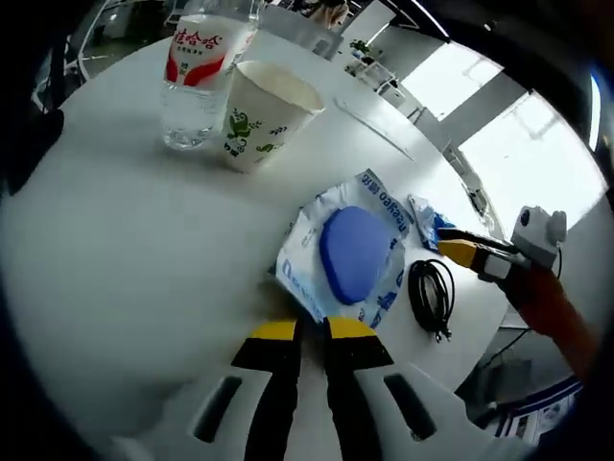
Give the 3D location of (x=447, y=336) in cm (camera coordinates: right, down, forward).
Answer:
(18.6, 14.8, 20.6)

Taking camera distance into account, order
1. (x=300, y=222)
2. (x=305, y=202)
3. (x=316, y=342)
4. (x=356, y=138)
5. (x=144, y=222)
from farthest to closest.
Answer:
(x=356, y=138) → (x=305, y=202) → (x=300, y=222) → (x=316, y=342) → (x=144, y=222)

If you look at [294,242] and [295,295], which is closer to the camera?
[295,295]

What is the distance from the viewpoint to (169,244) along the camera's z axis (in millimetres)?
105

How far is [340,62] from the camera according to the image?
7.561ft

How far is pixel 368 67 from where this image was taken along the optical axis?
7.356 ft

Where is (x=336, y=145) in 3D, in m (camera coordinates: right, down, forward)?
(0.033, -0.121, 0.275)

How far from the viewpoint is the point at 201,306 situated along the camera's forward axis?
10.2 centimetres

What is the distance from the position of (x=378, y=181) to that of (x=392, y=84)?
11.385 feet

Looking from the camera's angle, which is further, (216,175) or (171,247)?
(216,175)

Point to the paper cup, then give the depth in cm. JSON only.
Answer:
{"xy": [264, 114], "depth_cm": 11.4}

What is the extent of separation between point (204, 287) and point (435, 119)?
1.764 metres

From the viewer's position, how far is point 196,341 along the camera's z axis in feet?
0.295

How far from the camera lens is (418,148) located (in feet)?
2.138

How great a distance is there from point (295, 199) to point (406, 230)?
0.142 m

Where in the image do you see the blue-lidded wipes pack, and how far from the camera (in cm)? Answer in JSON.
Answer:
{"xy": [351, 252], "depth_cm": 16.8}

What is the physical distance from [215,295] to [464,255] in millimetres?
234

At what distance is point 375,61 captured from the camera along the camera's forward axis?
7.012ft

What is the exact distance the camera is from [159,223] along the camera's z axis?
0.348ft
